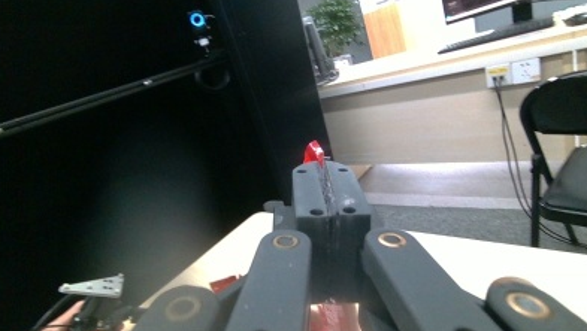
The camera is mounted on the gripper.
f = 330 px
Query: Guess how far the spot at pixel [268, 11] is from the lens.
A. 31 cm B. 289 cm C. 138 cm D. 66 cm
Result: C
Query: Figure out whether the spot at pixel [550, 52] or the spot at pixel [196, 124] is nearer the camera.
A. the spot at pixel [550, 52] B. the spot at pixel [196, 124]
Result: A
Query: At what distance from the camera does the spot at pixel [517, 158] appear?
A. 223 cm B. 136 cm
Result: B
Query: I need to know which is nearer the camera, the spot at pixel [58, 188] or the spot at pixel [475, 227].
A. the spot at pixel [58, 188] B. the spot at pixel [475, 227]
Result: A
Query: What's the z-distance of the spot at pixel [196, 231] from the camera?
A. 148 cm B. 53 cm C. 89 cm
Result: A
